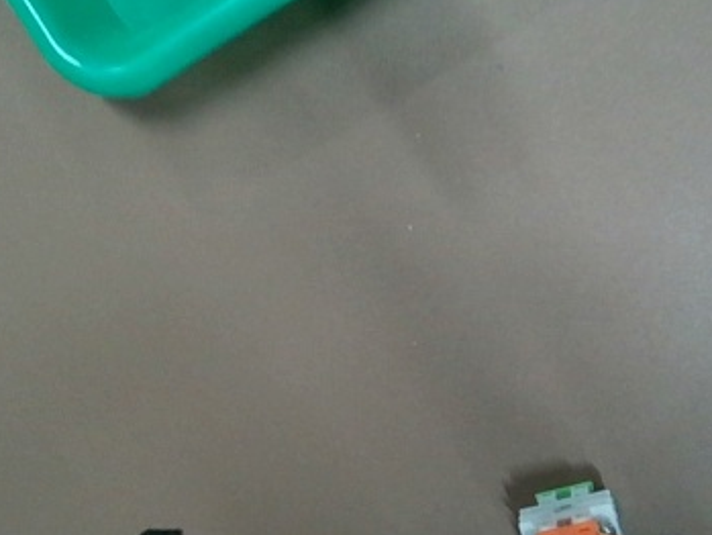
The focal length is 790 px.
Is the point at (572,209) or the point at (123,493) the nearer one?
The point at (572,209)

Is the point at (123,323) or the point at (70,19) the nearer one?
The point at (70,19)

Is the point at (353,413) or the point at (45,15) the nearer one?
The point at (45,15)

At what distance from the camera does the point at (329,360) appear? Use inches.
Approx. 12.5 in

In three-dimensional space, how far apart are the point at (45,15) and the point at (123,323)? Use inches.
Approx. 4.7 in

